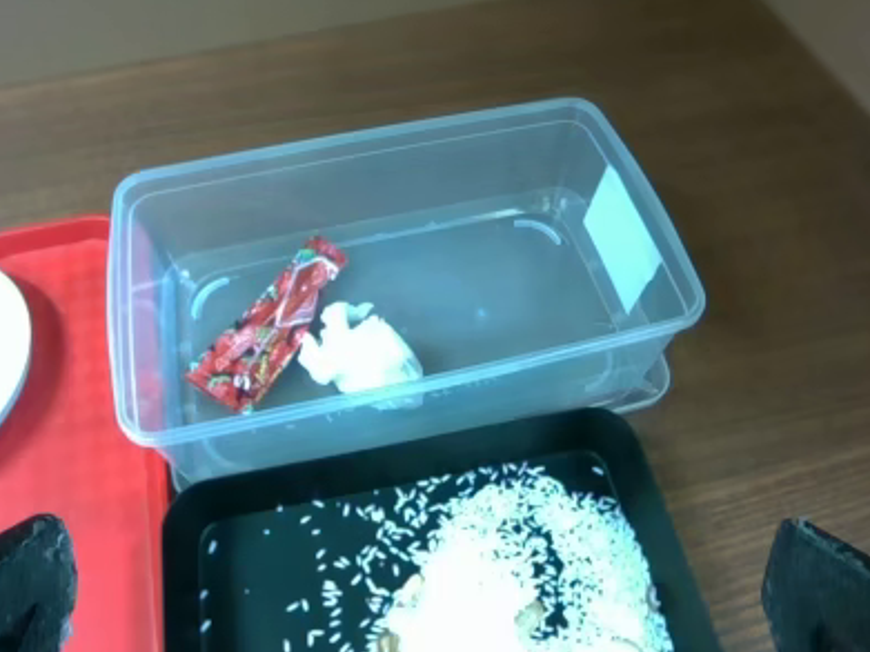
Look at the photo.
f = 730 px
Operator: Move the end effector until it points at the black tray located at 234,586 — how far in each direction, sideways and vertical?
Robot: left: 104 mm, down: 246 mm
